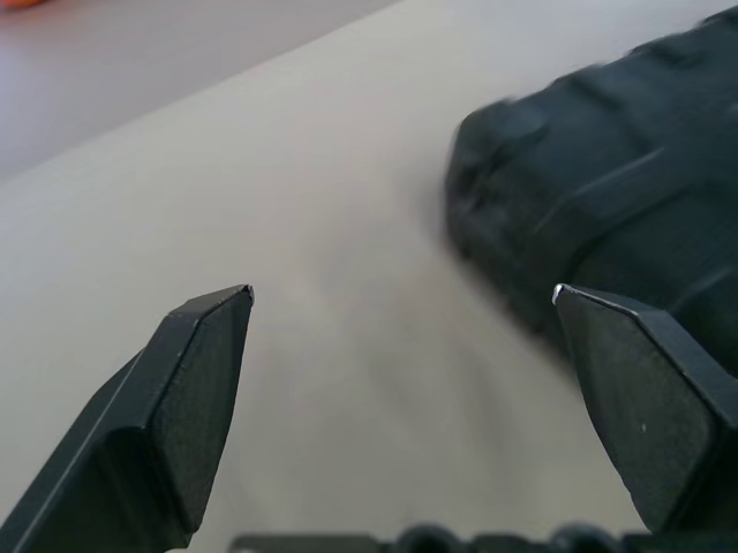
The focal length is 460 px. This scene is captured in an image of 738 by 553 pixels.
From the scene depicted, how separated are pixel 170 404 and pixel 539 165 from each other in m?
0.13

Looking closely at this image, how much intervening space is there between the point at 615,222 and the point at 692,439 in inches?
3.15

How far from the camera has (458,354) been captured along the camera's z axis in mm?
147

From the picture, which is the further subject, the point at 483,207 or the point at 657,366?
the point at 483,207

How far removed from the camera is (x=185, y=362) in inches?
2.61

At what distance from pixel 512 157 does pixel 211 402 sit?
0.12 meters

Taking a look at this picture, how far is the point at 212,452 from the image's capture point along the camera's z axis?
7.7 cm

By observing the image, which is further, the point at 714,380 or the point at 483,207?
the point at 483,207

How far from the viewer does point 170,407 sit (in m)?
0.06

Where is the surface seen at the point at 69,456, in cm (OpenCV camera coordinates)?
(-3.6, 2.2, 5.5)

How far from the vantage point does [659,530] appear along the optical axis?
6.7cm

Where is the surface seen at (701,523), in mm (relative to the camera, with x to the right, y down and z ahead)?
(45, 34, 61)

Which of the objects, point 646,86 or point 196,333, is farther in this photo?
point 646,86

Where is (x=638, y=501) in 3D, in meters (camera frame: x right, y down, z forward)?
(0.044, 0.037, 0.073)

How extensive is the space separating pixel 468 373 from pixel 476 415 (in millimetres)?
14

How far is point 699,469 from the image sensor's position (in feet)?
0.20

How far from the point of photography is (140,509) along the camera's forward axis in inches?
2.42

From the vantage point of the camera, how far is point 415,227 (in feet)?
0.58

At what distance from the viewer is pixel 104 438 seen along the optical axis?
5.6 centimetres

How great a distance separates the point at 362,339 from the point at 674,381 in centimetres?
9.6
